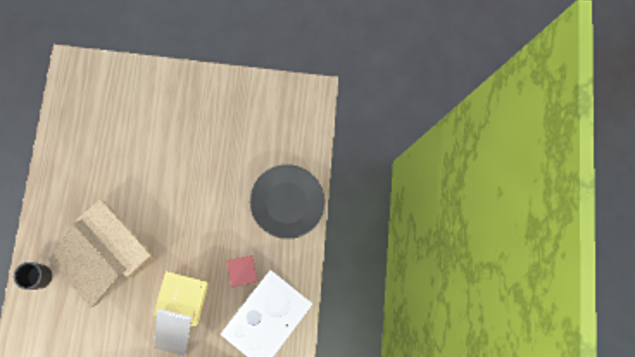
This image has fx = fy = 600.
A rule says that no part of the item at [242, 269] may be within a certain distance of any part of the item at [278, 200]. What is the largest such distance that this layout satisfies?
Roughly 5 cm
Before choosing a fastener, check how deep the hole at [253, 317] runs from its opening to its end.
Roughly 3 cm
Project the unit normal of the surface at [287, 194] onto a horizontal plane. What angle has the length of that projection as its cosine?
Roughly 90°
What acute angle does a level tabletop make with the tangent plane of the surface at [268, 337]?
Roughly 1°
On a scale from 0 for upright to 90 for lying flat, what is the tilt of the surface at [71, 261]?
Roughly 47°
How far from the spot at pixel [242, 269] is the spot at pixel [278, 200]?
Roughly 16 cm
